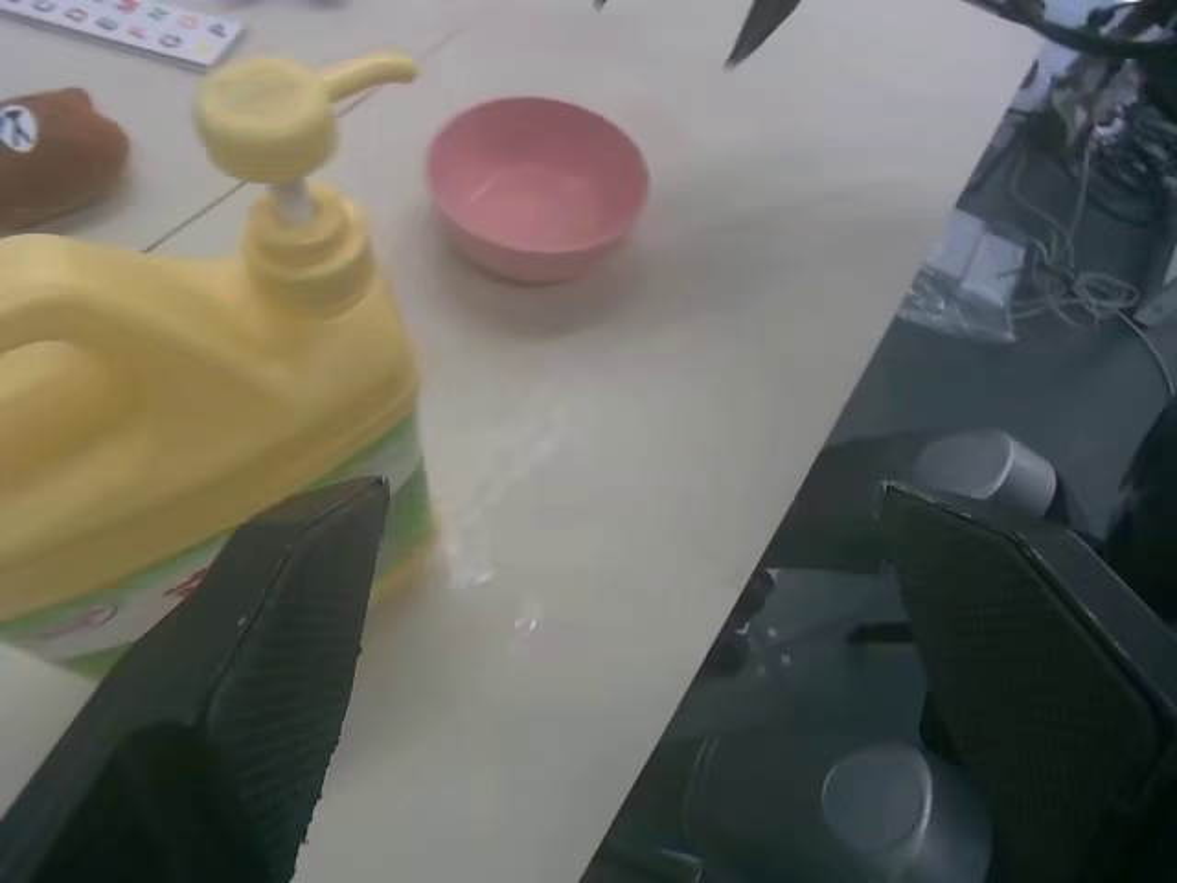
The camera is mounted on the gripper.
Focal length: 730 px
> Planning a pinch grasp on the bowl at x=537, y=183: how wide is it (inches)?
Approximately 4.9 in
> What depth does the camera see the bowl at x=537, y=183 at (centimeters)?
Approximately 46.0 cm
